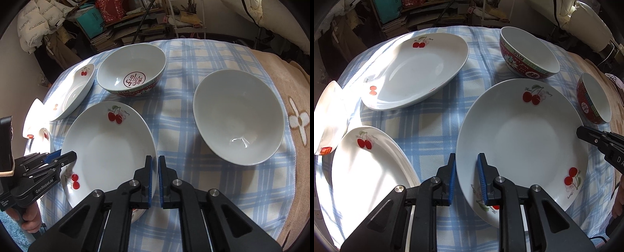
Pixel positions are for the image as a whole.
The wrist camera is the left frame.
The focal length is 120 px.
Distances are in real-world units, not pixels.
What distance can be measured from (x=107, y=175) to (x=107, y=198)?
0.345 ft

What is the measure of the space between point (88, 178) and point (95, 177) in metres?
0.02

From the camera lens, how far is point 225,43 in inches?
8.52

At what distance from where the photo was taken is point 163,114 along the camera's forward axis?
169 millimetres

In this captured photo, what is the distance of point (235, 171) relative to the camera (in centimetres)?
11.4

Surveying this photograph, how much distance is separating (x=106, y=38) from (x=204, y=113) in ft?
3.36

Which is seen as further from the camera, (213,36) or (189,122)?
(213,36)

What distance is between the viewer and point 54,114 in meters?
0.24

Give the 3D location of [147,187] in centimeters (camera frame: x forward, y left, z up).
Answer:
(7.4, 0.5, -4.0)

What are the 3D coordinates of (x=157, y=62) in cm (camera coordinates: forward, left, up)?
(17.8, -0.4, 10.9)

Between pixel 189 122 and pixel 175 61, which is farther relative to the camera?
pixel 175 61

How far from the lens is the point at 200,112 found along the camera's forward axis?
113mm

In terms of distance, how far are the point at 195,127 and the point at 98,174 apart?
160 millimetres

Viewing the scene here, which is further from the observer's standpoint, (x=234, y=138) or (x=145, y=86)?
(x=145, y=86)

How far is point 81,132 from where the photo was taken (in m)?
0.18

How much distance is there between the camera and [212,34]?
78.5 cm

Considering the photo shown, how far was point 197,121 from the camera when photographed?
4.10 inches
